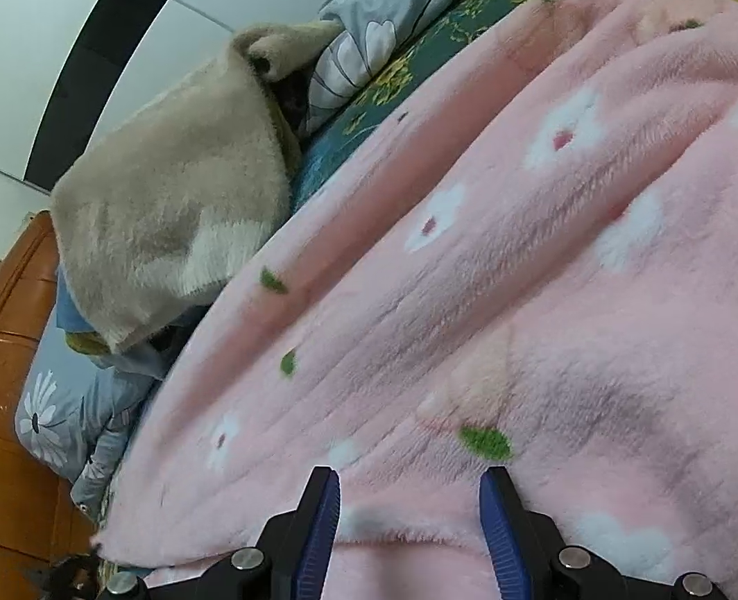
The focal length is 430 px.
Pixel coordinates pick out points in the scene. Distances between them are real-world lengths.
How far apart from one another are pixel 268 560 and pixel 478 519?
61mm

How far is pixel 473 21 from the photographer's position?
0.296 meters

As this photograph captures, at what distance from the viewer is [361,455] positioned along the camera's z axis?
15.2 cm

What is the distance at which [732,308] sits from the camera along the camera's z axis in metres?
0.075

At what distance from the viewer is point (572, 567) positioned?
0.063 meters

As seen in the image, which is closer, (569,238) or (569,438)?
(569,438)

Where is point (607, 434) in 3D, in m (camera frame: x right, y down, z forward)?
(0.058, 0.031, 0.089)

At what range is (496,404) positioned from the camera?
117mm

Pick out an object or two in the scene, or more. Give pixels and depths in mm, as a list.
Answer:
- beige fuzzy sweater [165,226]: 416 mm

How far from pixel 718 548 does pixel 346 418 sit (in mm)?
140

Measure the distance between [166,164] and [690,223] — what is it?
46.2cm

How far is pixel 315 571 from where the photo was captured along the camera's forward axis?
83 millimetres

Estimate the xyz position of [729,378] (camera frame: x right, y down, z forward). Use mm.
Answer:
(78, 13, 68)

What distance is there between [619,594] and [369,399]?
119 millimetres

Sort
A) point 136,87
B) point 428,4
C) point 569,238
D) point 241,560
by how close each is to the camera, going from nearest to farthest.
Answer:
1. point 241,560
2. point 569,238
3. point 428,4
4. point 136,87

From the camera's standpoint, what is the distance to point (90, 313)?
458 mm

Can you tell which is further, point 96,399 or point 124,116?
point 124,116

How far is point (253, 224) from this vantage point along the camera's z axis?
15.18 inches
